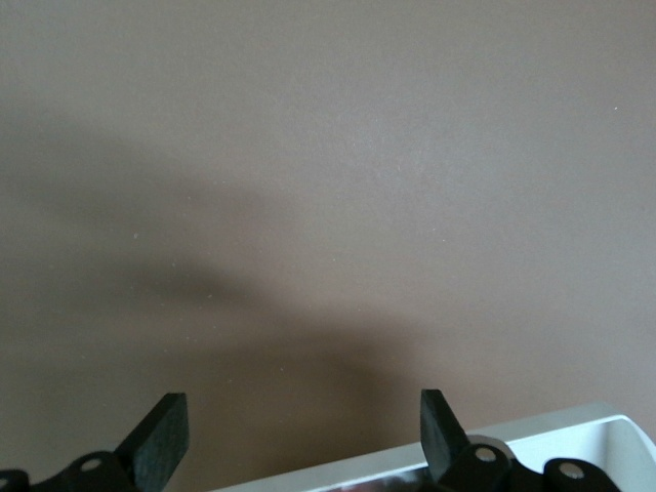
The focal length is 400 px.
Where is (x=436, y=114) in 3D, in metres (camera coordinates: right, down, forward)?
(0.073, -0.094, 0.274)

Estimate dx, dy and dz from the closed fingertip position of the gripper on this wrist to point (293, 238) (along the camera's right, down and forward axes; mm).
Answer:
(-16, -71, 113)

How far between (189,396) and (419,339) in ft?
0.589

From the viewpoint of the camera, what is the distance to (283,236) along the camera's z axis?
0.907 feet

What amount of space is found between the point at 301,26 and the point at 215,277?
173mm

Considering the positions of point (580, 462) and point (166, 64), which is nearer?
point (580, 462)

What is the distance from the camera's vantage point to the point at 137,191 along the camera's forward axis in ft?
0.836

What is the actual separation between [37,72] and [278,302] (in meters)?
0.204

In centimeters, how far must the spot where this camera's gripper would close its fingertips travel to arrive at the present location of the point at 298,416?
16.1

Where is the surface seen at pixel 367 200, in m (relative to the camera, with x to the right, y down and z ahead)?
(0.025, -0.035, 0.280)

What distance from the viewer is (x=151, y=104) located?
9.64 inches

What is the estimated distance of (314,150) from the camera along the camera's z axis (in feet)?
0.874

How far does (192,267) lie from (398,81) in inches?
7.38

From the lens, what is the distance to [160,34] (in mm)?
237

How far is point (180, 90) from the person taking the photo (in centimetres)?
24.6

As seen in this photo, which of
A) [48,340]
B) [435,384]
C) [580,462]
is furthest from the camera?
[435,384]

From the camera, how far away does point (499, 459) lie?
101mm

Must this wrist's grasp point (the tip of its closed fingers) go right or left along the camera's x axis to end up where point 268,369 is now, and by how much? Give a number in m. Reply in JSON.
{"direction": "left", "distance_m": 0.037}

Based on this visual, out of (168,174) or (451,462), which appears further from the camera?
(168,174)

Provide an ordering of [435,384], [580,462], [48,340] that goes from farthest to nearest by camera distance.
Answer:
[435,384] → [48,340] → [580,462]

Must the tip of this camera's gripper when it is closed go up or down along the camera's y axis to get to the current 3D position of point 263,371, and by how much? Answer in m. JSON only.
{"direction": "down", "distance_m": 0.028}

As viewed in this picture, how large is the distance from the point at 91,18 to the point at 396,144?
0.655 feet

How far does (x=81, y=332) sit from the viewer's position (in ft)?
0.884

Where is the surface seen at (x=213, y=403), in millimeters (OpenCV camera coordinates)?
(-88, 115, 296)

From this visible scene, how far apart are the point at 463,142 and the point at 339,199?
0.320ft

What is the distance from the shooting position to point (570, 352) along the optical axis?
337 millimetres

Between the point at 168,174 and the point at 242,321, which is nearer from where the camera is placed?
the point at 168,174
